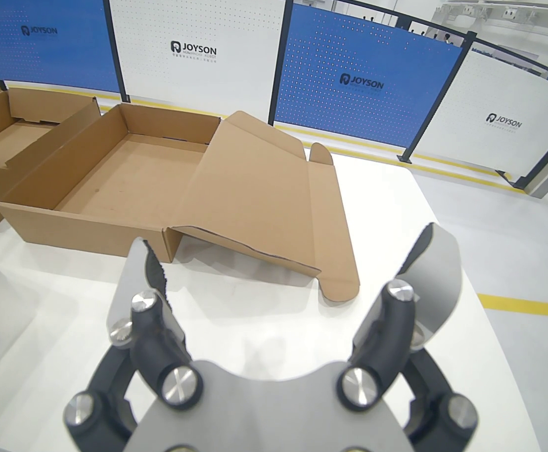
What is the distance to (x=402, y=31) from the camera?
68.76 inches

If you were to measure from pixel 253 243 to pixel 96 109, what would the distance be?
0.47 meters

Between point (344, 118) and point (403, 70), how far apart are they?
596 millimetres

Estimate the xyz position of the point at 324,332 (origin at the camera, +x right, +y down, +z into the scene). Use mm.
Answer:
(61, 129, 284)

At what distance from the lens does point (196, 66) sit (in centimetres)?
208.9

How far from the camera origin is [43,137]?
0.36m

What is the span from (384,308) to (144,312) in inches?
3.16

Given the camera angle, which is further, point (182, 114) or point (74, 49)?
point (74, 49)

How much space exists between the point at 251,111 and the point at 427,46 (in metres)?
1.56

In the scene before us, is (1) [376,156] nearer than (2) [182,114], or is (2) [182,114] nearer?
(2) [182,114]

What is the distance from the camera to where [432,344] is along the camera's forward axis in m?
0.29

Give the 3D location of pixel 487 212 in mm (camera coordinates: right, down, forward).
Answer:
(1780, -109, 1887)

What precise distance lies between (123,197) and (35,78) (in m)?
3.23

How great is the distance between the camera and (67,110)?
18.65 inches

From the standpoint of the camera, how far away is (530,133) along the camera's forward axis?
2.06 meters

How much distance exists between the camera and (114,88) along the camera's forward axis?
7.426 feet

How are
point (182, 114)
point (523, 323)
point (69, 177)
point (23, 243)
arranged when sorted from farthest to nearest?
point (523, 323), point (182, 114), point (69, 177), point (23, 243)

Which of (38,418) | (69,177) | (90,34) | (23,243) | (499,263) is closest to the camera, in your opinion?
(38,418)

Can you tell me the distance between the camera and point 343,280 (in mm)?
331

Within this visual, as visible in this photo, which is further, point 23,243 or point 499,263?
point 499,263

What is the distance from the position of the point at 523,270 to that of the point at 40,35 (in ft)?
14.34

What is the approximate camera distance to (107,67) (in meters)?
2.13

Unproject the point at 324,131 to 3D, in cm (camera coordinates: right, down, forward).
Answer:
(51.5, -95.5, 239.5)
